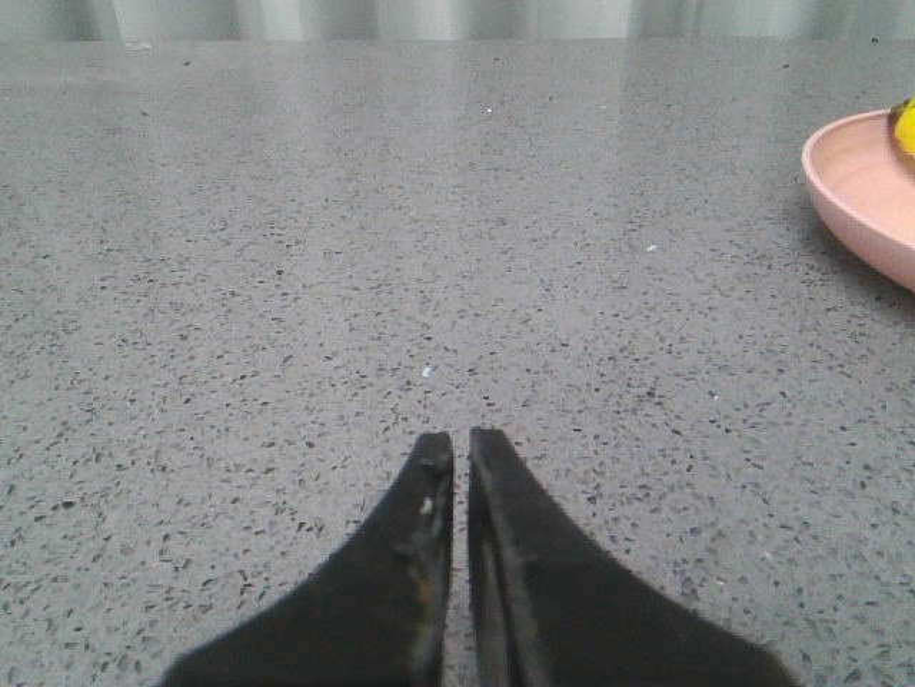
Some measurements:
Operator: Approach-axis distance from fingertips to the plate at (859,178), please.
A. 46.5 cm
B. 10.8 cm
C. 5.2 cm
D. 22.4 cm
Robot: D
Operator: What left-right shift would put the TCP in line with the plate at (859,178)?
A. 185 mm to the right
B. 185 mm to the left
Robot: A
